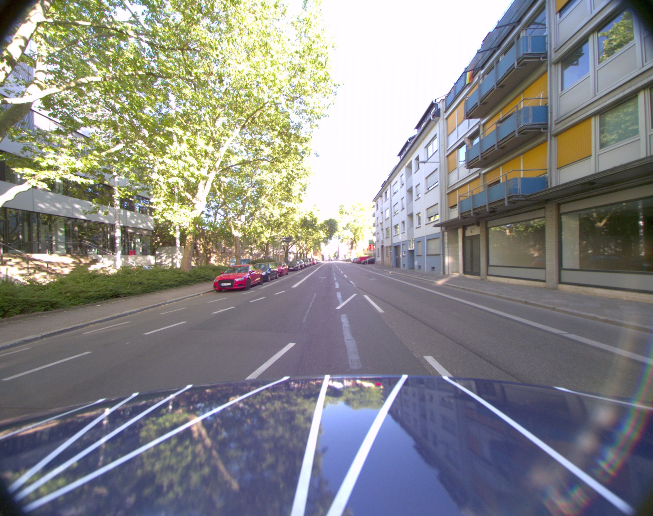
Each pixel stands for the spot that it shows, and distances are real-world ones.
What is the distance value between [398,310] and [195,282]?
1289cm

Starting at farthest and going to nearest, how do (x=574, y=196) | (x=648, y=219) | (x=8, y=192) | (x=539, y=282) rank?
(x=648, y=219) → (x=539, y=282) → (x=574, y=196) → (x=8, y=192)

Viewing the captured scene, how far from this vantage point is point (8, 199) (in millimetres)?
6646

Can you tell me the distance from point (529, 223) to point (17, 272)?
24.8 meters

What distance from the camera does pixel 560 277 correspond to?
875cm

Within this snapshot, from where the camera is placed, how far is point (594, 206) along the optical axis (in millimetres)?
7607

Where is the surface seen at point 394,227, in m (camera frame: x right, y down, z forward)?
(9.28, -4.62, 31.65)

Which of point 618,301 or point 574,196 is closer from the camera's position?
point 618,301

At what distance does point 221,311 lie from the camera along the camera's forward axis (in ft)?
26.0

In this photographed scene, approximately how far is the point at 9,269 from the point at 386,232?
35642 mm

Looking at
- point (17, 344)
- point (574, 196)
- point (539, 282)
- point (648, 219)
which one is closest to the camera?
point (17, 344)

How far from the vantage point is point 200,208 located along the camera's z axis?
15.0 meters

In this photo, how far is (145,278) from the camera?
38.3 ft

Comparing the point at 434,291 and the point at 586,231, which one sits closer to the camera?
the point at 434,291

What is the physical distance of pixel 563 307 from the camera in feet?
22.9

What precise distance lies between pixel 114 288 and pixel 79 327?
3.89 metres

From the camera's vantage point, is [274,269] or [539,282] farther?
[274,269]

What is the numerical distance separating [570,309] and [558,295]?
2.58 m

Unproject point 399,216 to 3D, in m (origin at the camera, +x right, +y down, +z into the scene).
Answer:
(9.06, -5.50, 28.88)

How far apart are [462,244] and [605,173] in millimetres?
7924

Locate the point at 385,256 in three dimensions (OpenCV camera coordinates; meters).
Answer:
(9.37, -0.60, 37.37)

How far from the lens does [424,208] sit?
21.0m

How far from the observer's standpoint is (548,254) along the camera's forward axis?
9154 mm
